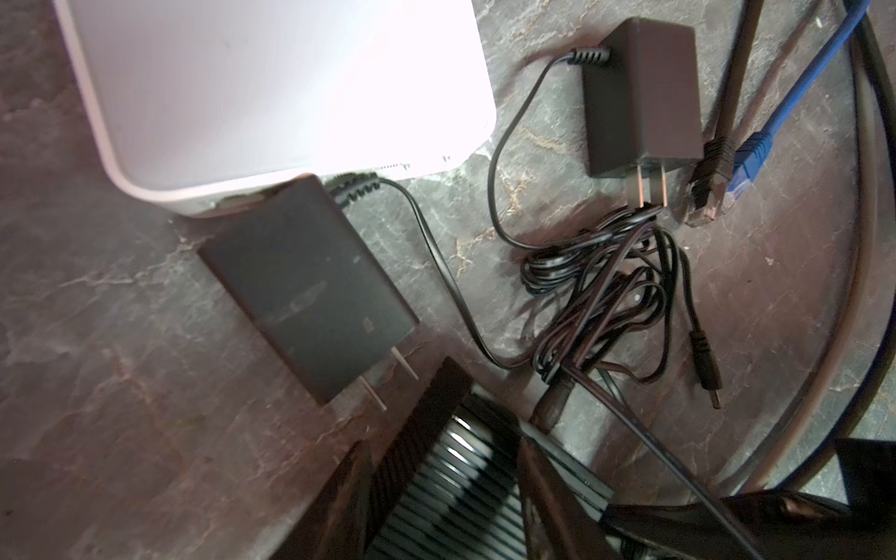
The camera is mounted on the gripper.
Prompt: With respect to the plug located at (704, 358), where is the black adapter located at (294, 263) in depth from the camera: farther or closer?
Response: closer

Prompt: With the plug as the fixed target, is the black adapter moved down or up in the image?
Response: down

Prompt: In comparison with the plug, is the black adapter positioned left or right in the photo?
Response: left

